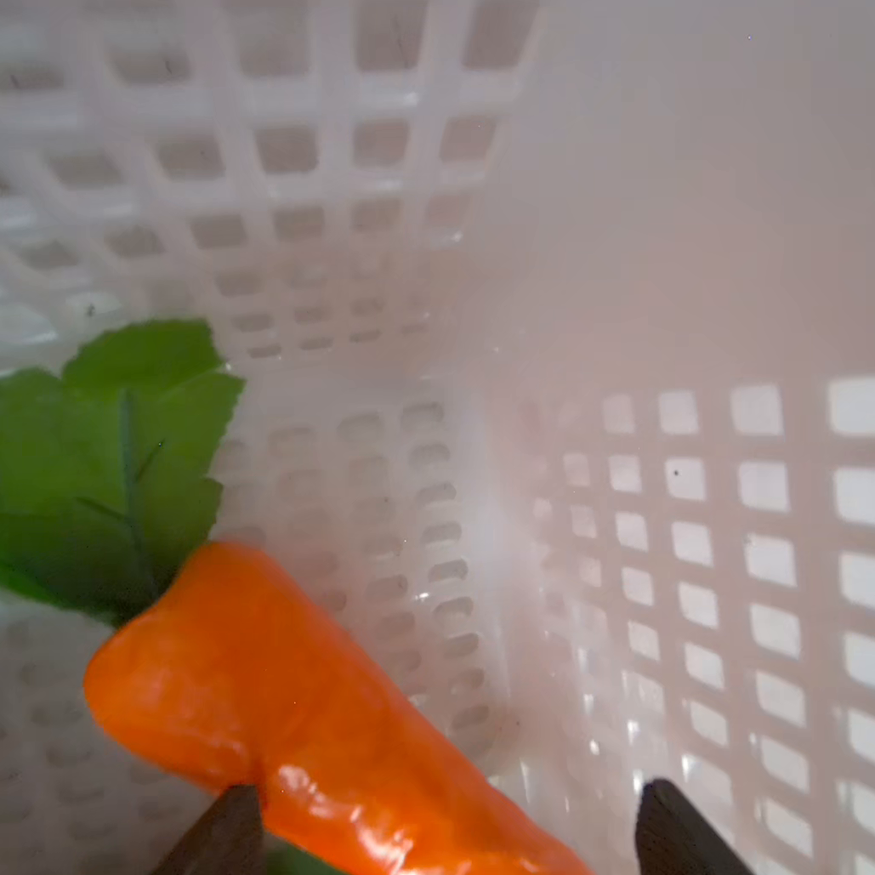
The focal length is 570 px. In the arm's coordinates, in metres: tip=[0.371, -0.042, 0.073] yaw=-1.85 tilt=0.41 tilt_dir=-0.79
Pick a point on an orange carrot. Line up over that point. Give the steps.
Orange carrot: pixel (464, 866)
Where the gripper would land: (418, 722)
Gap right in the image: about 0.006 m
Gap up in the image: about -0.019 m
Image right, in the arm's axes = (cos(yaw), sin(yaw)) = (cos(-1.85), sin(-1.85)) = (-0.276, -0.961)
Image up, in the arm's axes = (-sin(yaw), cos(yaw)) = (0.961, -0.276)
Move = gap right * image right + gap up * image up = 0.006 * (-0.276, -0.961) + (-0.019) * (0.961, -0.276) = (-0.020, -0.001) m
Target = tip + move = (0.371, -0.042) + (-0.020, -0.001) = (0.351, -0.043) m
Length of the move = sqrt((-0.020)^2 + (-0.001)^2) = 0.02002 m
Lined up before the move (within 0.02 m)? 0.02002 >= 0.02, so no
